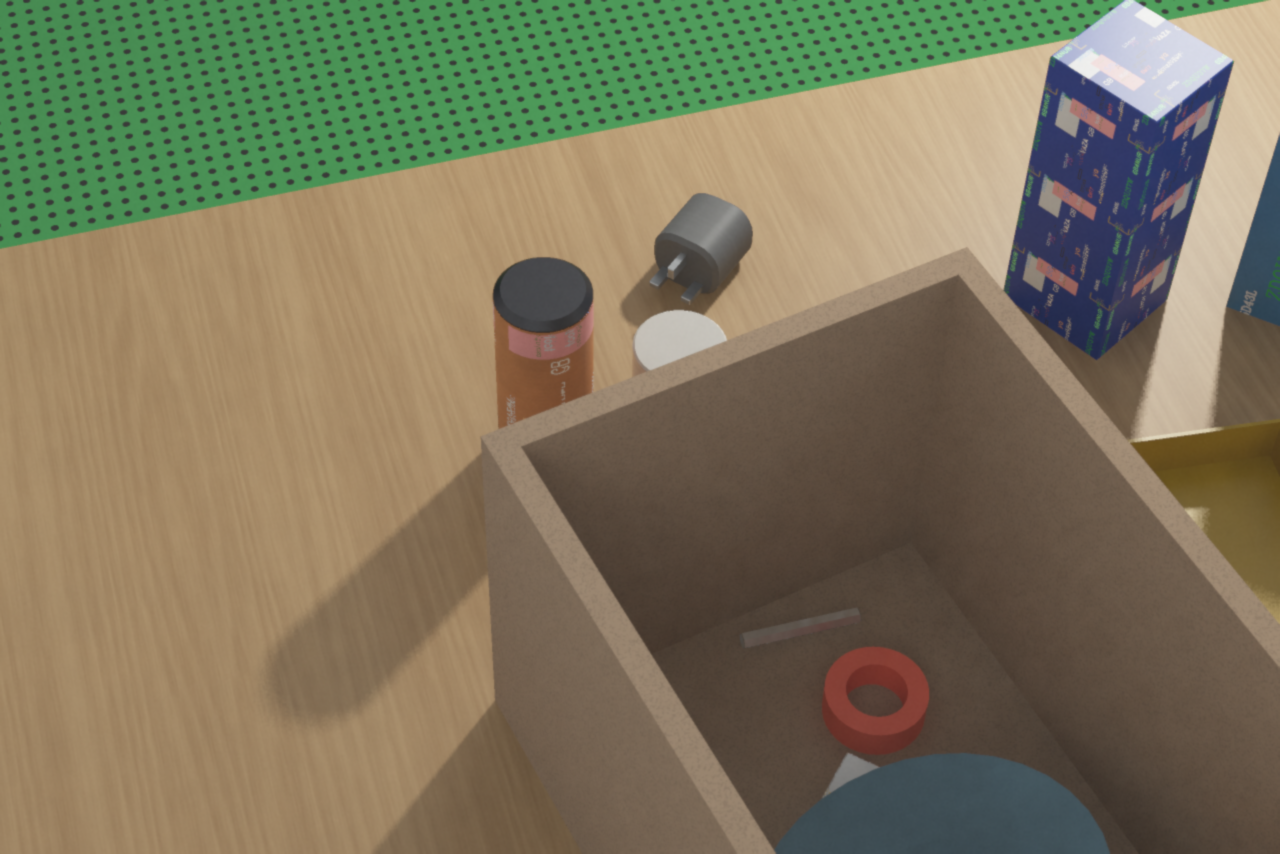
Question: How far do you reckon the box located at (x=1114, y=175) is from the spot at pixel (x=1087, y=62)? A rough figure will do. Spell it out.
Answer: six centimetres

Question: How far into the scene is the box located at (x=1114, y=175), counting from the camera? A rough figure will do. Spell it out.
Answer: one hundred thirty-one centimetres

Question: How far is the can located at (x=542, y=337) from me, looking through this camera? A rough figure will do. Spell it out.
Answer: one hundred twenty-five centimetres

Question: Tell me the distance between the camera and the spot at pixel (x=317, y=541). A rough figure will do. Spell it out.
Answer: one hundred thirty-two centimetres

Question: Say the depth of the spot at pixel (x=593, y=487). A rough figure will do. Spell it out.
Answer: one hundred thirteen centimetres

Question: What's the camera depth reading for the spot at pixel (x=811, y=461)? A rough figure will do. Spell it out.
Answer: one hundred twenty-one centimetres

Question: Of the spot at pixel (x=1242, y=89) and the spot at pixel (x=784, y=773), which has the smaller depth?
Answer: the spot at pixel (x=784, y=773)

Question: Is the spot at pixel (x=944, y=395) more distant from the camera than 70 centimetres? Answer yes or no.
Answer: yes

